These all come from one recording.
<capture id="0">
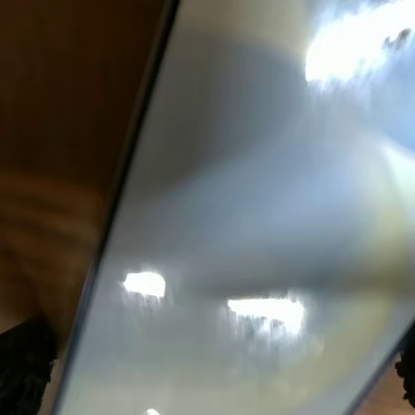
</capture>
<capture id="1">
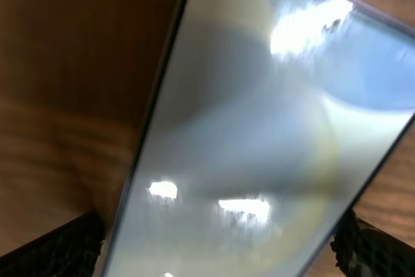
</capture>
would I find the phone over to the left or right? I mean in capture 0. right
